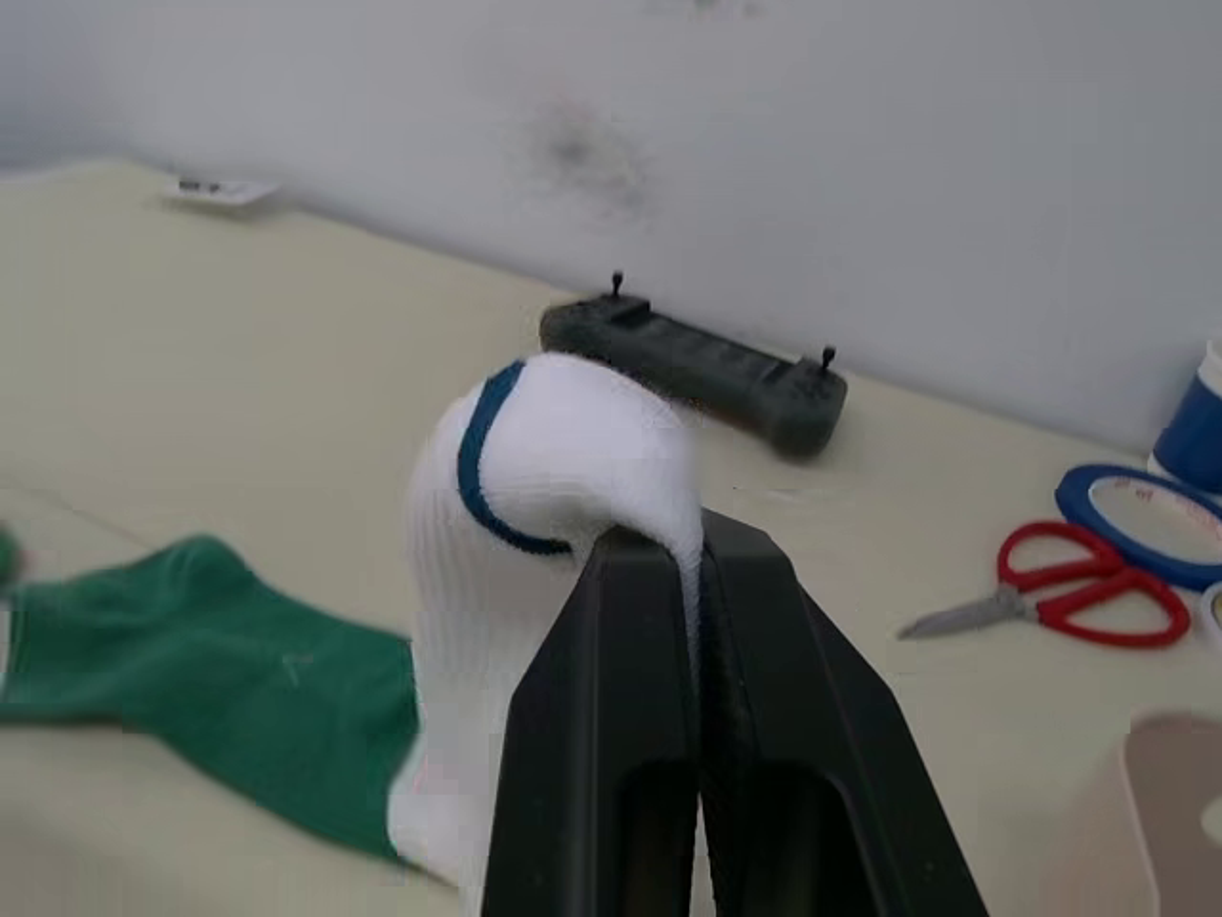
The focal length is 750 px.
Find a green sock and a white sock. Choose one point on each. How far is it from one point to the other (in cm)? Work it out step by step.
Green sock: at (287, 698), depth ≈ 27.1 cm
White sock: at (583, 457), depth ≈ 8.7 cm
Gap in the image plane ≈ 14.6 cm
Depth gap = 27.1 - 8.7 = 18.4 cm
Straight-line distance = √(gap in the image plane² + depth gap²) = √(14.6² + 18.4²) = 23.5 cm
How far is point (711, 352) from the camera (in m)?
0.52
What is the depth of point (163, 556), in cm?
32.1
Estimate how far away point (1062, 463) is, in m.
0.51
